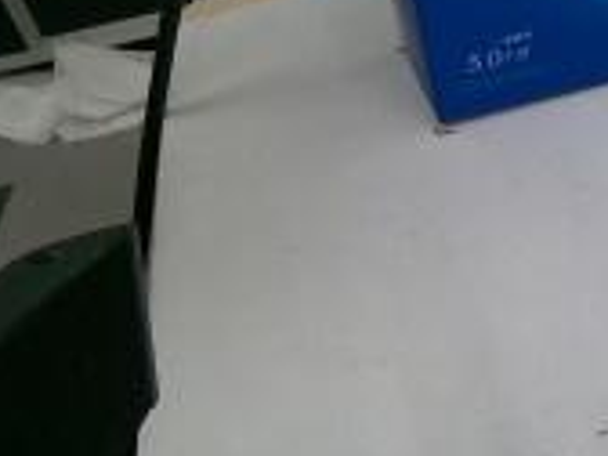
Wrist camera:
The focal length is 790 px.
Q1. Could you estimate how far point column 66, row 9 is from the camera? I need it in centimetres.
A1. About 192.1 cm.

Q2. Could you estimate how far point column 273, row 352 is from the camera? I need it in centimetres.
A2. About 31.0 cm.

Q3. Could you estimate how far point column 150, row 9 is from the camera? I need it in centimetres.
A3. About 191.0 cm.

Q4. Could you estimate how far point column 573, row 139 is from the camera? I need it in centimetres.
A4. About 35.5 cm.

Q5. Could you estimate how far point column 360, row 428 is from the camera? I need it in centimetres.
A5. About 27.0 cm.

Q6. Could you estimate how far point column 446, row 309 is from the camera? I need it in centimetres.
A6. About 30.0 cm.

